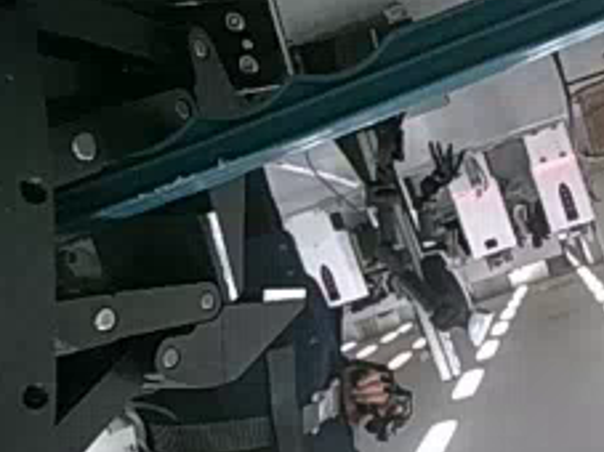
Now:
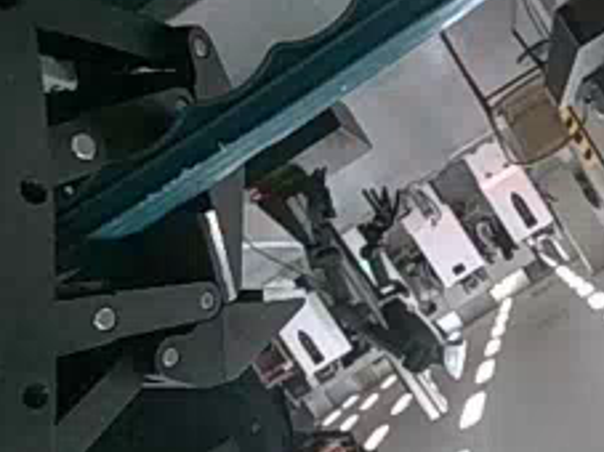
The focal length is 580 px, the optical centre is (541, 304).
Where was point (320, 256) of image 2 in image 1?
[379, 195]
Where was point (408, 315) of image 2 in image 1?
[446, 272]
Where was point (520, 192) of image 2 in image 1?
[568, 184]
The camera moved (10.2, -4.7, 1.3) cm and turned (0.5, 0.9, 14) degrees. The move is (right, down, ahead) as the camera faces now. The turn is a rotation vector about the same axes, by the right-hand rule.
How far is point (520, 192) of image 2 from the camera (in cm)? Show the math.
Match in image 1: (568, 184)
Lens distortion: small
Corrected for the turn = (568, 184) rotated by (-0.5, -0.9, -14) degrees = (530, 187)
Disparity in x = 530 - 520 = 10 px
Pixels from centre = 530 - 541 = -11 px
Depth = (focal length * move right - pixels from centre * move ahead) / disparity = (580 * 10.2 - (-11) * 1.3) / 10 = (5916 - (-14.3)) / 10 = 5930.3 / 10 = 593.0 cm
